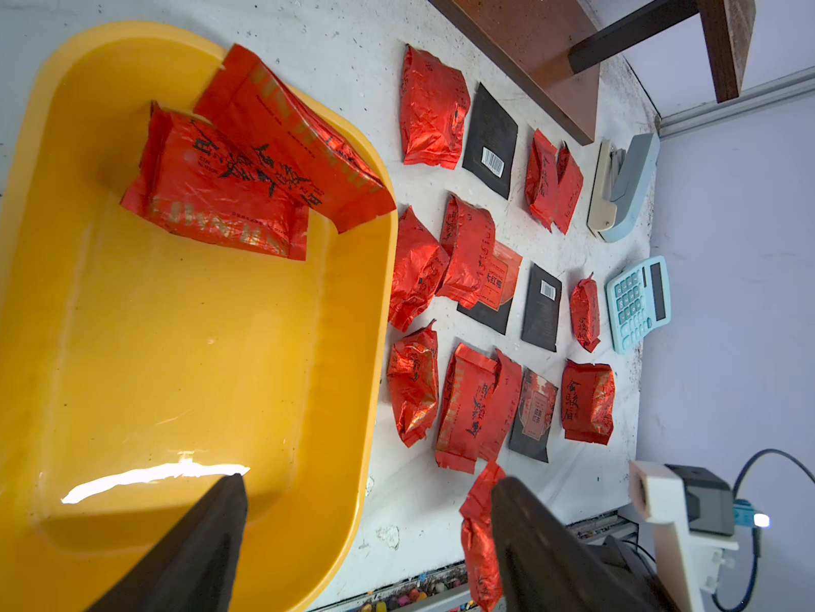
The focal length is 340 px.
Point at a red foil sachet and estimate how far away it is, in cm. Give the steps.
Pixel: (434, 85)
Edges: (401, 104), (468, 111)
Size in the image = √((468 − 401)² + (111 − 104)²) = 67 px
Physical size ≈ 5.7 cm
Distance = focal length × physical size ÷ size in the image = 340 × 5.7 ÷ 67 = 28.9 cm
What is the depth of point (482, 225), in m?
0.325
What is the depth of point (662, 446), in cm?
62.3
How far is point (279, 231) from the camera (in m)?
0.212
